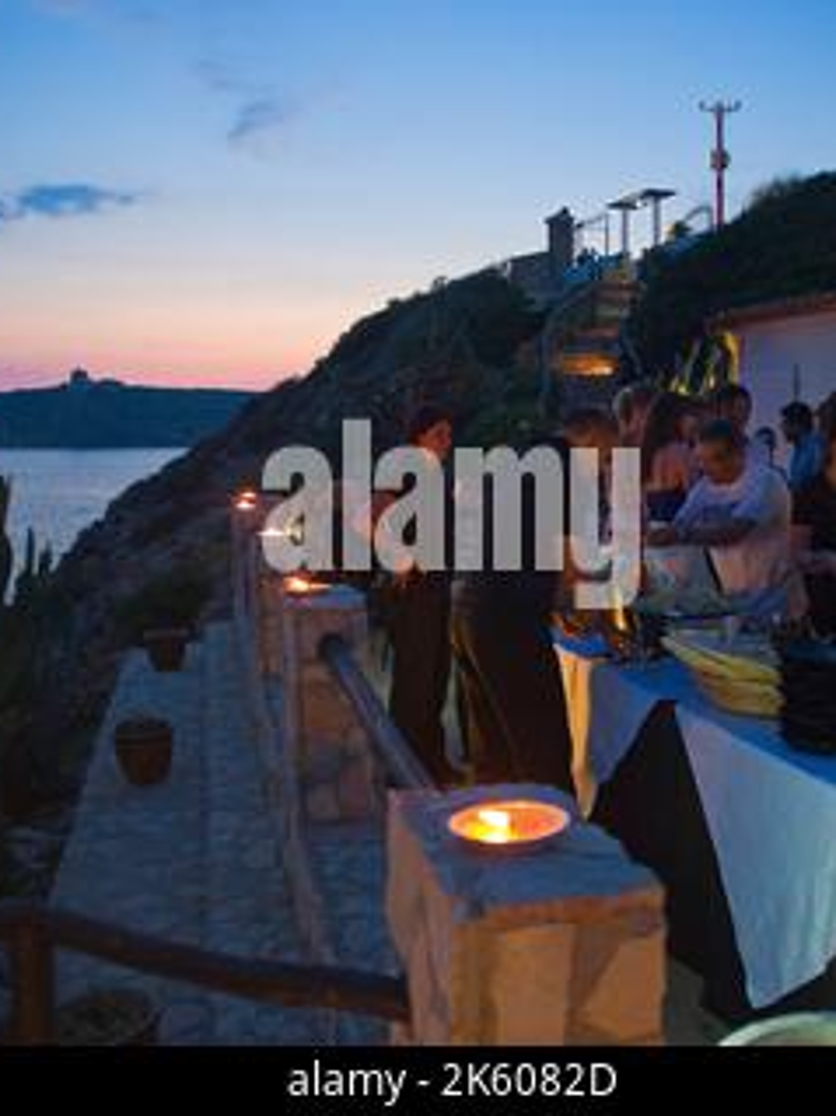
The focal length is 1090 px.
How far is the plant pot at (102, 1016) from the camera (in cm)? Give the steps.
Edges: (56, 1016), (160, 1016)
Actual span ≈ 31.1 cm
Span in the image = 160 - 56 = 104 px
Depth = focal length · actual span / span in the image = 1090 · 31.1 / 104 = 326.0 cm
